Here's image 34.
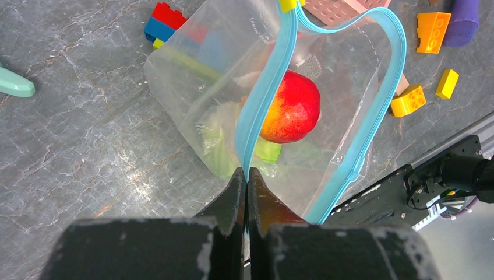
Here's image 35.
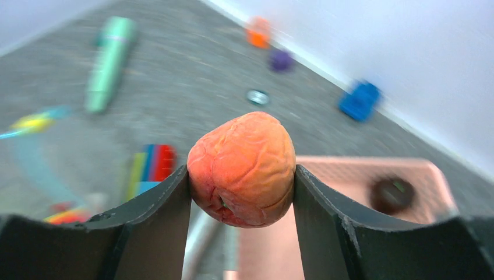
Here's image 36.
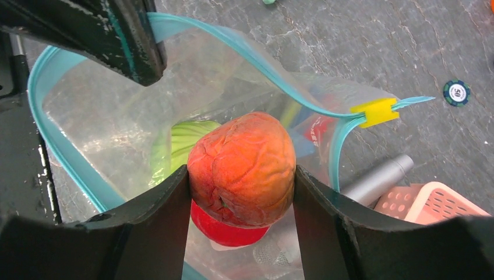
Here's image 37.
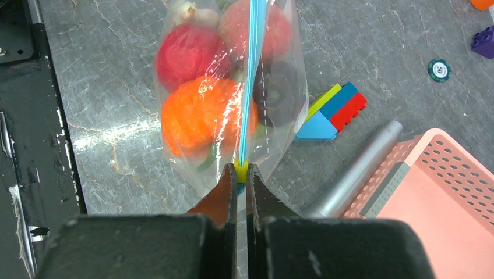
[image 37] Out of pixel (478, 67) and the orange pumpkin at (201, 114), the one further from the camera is pixel (478, 67).
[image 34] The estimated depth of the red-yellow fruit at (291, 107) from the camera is twenty-two centimetres.
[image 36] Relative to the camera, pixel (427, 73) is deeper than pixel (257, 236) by seventeen centimetres.
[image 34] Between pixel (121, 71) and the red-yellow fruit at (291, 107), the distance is twenty-two centimetres.
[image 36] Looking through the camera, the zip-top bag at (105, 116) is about thirty-two centimetres away.
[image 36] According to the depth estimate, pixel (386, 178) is thirty-one centimetres from the camera.
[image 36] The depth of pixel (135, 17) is eight centimetres.
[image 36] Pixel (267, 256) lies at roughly twenty-eight centimetres from the camera.
